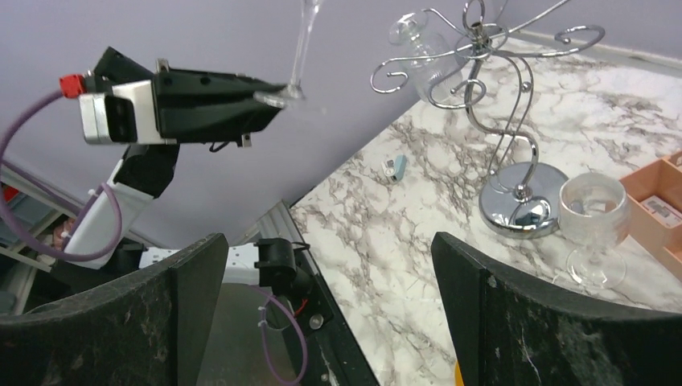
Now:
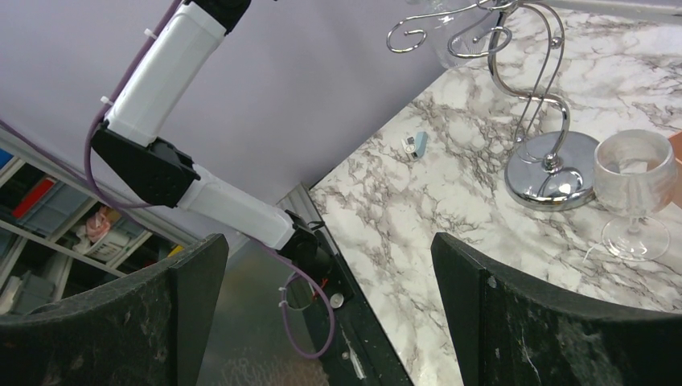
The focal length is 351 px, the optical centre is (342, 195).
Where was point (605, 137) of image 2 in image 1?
[570, 171]
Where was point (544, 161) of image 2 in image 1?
[515, 191]
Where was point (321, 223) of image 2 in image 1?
[303, 244]
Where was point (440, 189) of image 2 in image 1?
[418, 213]
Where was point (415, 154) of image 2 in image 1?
[394, 177]
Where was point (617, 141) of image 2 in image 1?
[579, 182]
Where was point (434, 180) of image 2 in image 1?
[412, 203]
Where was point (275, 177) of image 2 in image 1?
[256, 194]
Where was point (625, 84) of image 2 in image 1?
[588, 120]
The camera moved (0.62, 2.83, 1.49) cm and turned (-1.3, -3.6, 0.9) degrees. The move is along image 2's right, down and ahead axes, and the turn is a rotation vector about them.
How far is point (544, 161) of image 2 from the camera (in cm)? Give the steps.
Same point in image 1: (515, 191)
Lens distortion: small
Corrected for the turn = (515, 191) rotated by (1.3, 3.6, -0.9) degrees = (543, 180)
Disparity in y = 180 - 161 = 19 px
Pixels from centre = 180 - 195 = -15 px
Depth = (focal length × move down - pixels from centre × move ahead) / disparity = (351 × 2.83 - (-15) × 1.49) / 19 = (993.33 - (-22.35)) / 19 = 1015.68 / 19 = 53.5 cm
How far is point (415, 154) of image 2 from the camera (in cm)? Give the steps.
Same point in image 1: (394, 177)
Lens distortion: small
Corrected for the turn = (394, 177) rotated by (1.3, 3.6, -0.9) degrees = (417, 168)
Disparity in y = 168 - 154 = 14 px
Pixels from centre = 168 - 195 = -27 px
Depth = (focal length × move down - pixels from centre × move ahead) / disparity = (351 × 2.83 - (-27) × 1.49) / 14 = (993.33 - (-40.23)) / 14 = 1033.56 / 14 = 73.8 cm
